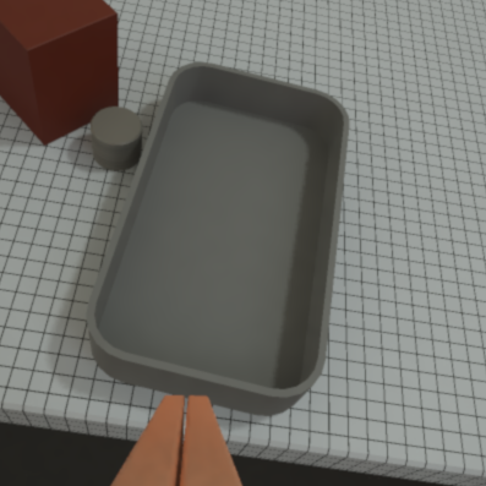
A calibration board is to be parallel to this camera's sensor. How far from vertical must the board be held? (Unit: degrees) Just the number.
57

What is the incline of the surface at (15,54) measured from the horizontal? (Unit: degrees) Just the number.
90

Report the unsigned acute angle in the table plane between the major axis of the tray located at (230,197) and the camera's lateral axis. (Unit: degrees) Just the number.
80

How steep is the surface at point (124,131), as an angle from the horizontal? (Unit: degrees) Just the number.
0

